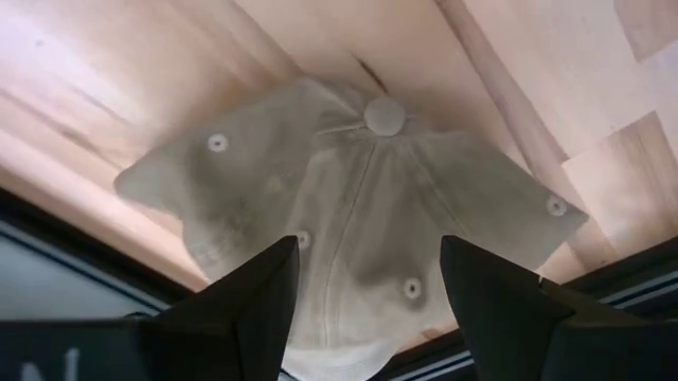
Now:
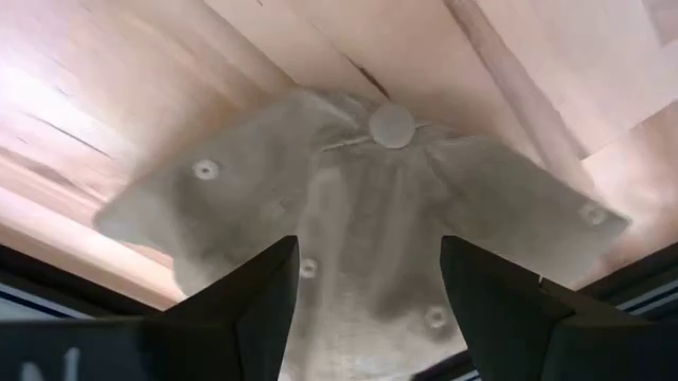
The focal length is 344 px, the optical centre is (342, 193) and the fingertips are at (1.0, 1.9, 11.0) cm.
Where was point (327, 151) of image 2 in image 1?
[326, 135]
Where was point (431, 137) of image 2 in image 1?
[419, 129]
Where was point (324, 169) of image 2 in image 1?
[322, 151]
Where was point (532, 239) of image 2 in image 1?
[501, 225]
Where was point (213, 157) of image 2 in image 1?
[225, 132]
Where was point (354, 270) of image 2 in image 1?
[342, 242]
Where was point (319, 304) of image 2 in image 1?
[309, 270]
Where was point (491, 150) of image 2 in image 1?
[472, 145]
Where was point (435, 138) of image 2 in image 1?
[423, 130]
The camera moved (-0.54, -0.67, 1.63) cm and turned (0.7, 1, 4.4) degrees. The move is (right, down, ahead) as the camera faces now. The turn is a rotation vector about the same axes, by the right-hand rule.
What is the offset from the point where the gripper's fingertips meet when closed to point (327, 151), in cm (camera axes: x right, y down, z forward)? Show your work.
Same point in image 1: (326, 135)
Lens distortion: small
Without the rotation = (326, 135) rotated by (-0.7, -1, -4.4) degrees = (316, 141)
Parallax in x = 316 − 327 = -11 px
Pixels from centre = 316 − 342 = -26 px
Depth = (focal length × move right − pixels from centre × move ahead) / parallax = (344 × (-0.54) − (-26) × 1.63) / (-11) = (-185.76 − (-42.38)) / (-11) = -143.38 / (-11) = 13.0 cm
Right of the camera = (x − centre x) × depth / focal length = (327 − 342) × 13.0 / 344 = -0.6 cm
Down from the camera = (y − centre y) × depth / focal length = (151 − 193) × 13.0 / 344 = -1.6 cm
From the fingertips = (right, down, depth) − fingertips = (-0.6, -1.6, 13.0) − (1.0, 1.9, 11.0) = (-1.6, -3.5, 2.0) cm
Is that point where the fingertips would close? no
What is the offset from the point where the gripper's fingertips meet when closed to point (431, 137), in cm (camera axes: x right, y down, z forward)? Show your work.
Same point in image 1: (419, 129)
Lens distortion: small
Without the rotation = (419, 129) rotated by (-0.7, -1, -4.4) degrees = (408, 128)
Parallax in x = 408 − 431 = -23 px
Pixels from centre = 408 − 342 = 66 px
Depth = (focal length × move right − pixels from centre × move ahead) / parallax = (344 × (-0.54) − 66 × 1.63) / (-23) = (-185.76 − 107.58) / (-23) = -293.34 / (-23) = 12.8 cm
Right of the camera = (x − centre x) × depth / focal length = (431 − 342) × 12.8 / 344 = 3.3 cm
Down from the camera = (y − centre y) × depth / focal length = (137 − 193) × 12.8 / 344 = -2.1 cm
From the fingertips = (right, down, depth) − fingertips = (3.3, -2.1, 12.8) − (1.0, 1.9, 11.0) = (2.3, -4.0, 1.8) cm
Is that point where the fingertips would close? no
